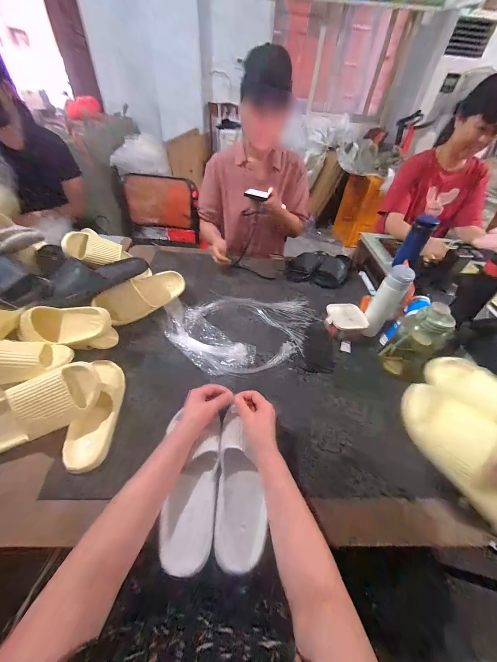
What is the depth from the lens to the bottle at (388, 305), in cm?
71.6
